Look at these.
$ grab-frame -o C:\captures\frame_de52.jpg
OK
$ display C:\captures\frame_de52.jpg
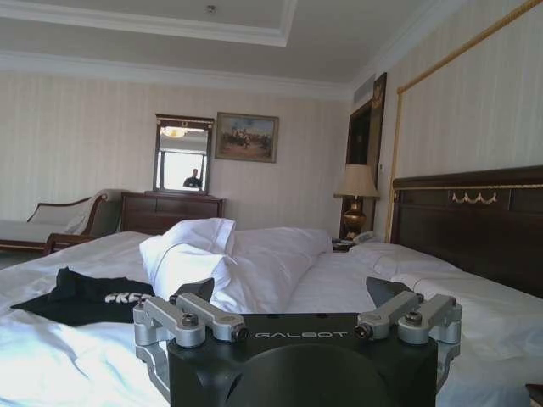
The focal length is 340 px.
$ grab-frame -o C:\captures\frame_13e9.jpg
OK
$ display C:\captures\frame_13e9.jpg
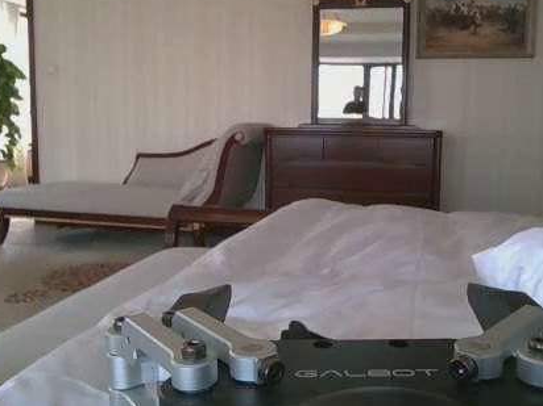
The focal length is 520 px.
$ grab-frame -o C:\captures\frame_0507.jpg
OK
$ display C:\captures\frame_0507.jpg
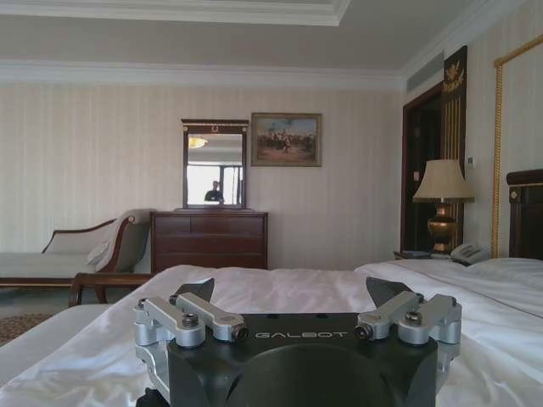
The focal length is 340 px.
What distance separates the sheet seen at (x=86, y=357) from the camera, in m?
0.78 metres
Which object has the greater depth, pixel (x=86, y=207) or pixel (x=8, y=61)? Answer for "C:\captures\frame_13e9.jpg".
pixel (x=8, y=61)
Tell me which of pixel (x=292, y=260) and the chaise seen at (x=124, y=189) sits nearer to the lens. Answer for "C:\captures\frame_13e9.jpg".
pixel (x=292, y=260)
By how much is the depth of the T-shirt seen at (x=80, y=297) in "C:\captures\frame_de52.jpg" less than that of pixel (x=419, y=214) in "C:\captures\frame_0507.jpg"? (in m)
2.50 metres
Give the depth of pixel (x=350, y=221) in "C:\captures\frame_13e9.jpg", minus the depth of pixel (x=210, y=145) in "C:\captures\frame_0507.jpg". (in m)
-2.08 metres
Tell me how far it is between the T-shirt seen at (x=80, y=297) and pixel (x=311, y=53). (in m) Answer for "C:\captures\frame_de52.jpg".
3.16 metres
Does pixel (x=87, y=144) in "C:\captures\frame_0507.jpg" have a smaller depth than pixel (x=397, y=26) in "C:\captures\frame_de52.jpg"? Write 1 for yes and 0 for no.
0
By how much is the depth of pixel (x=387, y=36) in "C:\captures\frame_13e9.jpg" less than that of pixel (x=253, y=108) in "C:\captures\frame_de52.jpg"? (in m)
0.76 metres
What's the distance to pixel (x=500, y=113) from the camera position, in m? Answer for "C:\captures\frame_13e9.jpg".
3.33 metres
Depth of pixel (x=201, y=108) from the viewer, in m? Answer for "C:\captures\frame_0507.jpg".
3.58 metres
